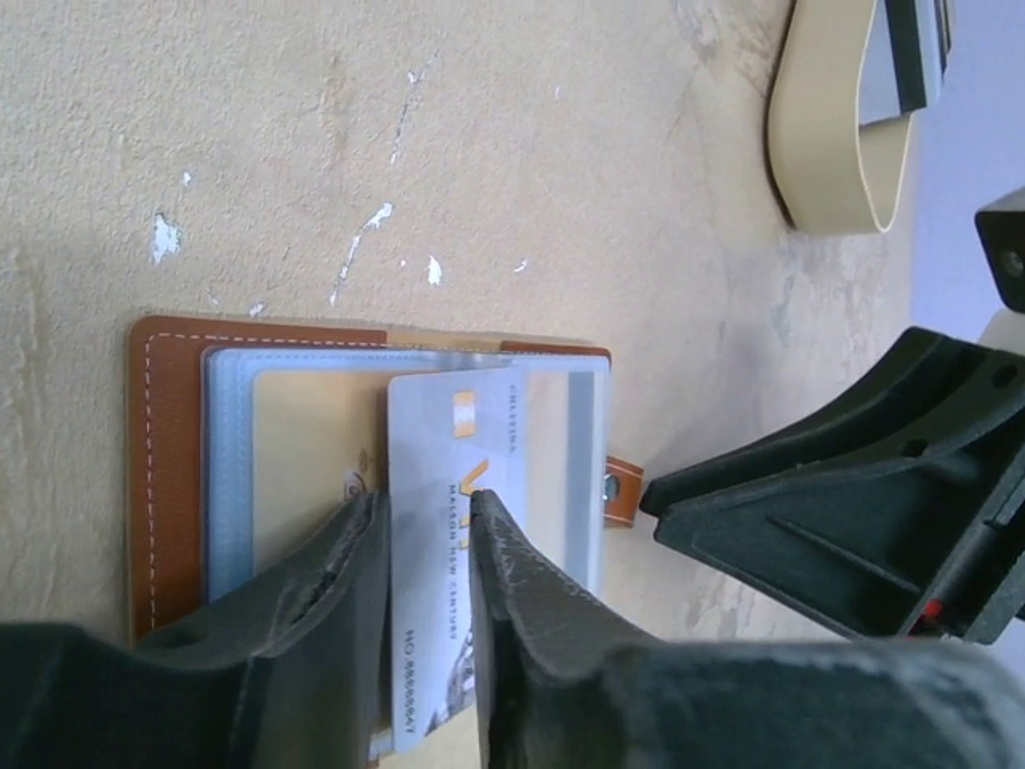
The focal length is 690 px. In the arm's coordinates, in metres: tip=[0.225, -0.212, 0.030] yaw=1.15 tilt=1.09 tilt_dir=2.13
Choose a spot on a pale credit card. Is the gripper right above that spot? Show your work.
Pale credit card: pixel (454, 483)
Spot straight below the gripper: (392, 501)
Error right in the picture ≈ 0.020 m
Error up in the picture ≈ 0.002 m
Picture right, in the arm's axes = (cos(yaw), sin(yaw)) = (cos(1.15), sin(1.15)) = (0.408, 0.913)
Picture up, in the arm's axes = (-sin(yaw), cos(yaw)) = (-0.913, 0.408)
Move = error right × picture right + error up × picture up = 0.020 × (0.408, 0.913) + 0.002 × (-0.913, 0.408) = (0.006, 0.019) m
New position = tip + move = (0.225, -0.212) + (0.006, 0.019) = (0.231, -0.193) m
Distance to move = √(0.006² + 0.019²) = 0.01992 m
Lined up (within 0.02 m)? 0.01992 < 0.02, so yes
